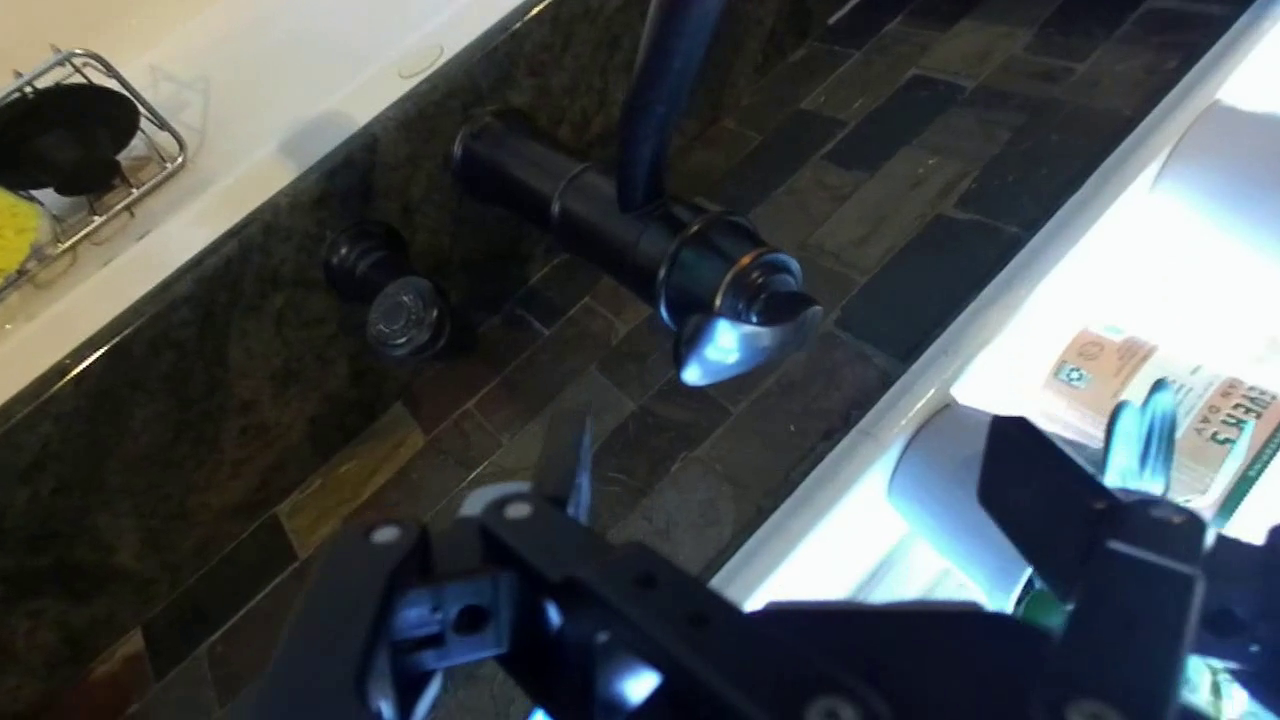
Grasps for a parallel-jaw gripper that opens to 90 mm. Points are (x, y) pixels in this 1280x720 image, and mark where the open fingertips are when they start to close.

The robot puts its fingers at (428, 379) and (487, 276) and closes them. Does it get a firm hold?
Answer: No

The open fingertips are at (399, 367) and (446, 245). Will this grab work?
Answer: Yes

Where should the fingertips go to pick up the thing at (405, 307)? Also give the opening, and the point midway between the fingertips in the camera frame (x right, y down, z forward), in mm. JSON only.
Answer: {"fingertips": [[355, 359], [475, 295]], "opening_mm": 62, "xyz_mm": [-106, -17, 342]}

